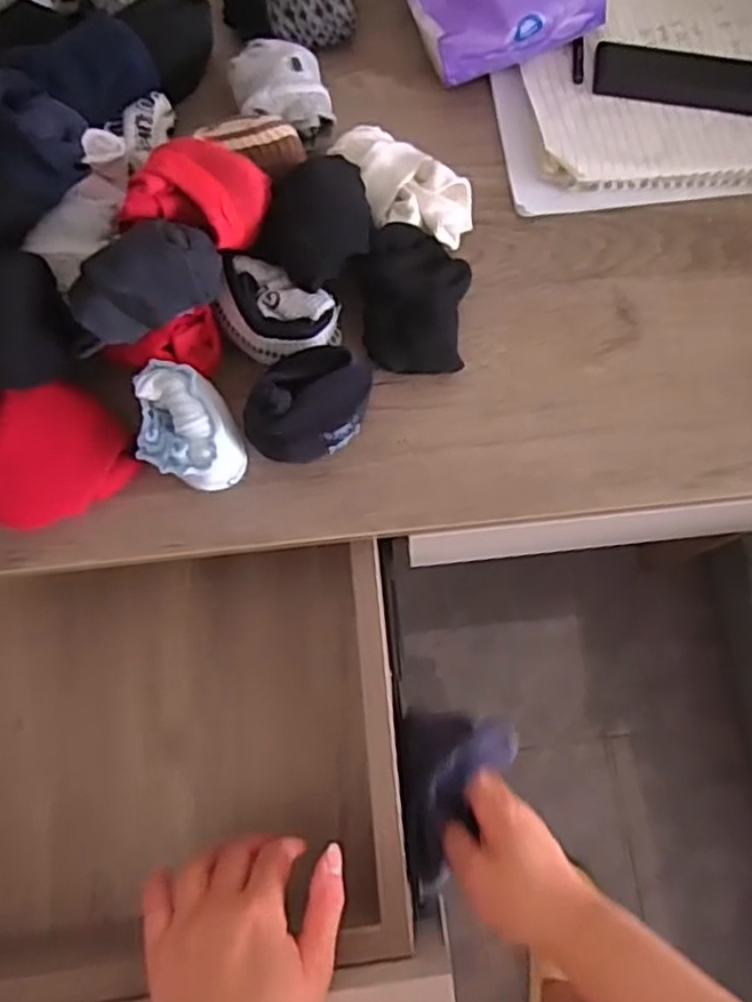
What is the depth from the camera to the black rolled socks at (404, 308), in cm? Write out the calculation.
Opposite edges: (409, 225), (409, 375)
Real size across the view ≈ 9.3 cm
Size in the image = 375 − 225 = 150 px
Focal length ≈ 760 px
Depth = focal length × real size / size in the image = 760 × 9.3 / 150 = 47.1 cm
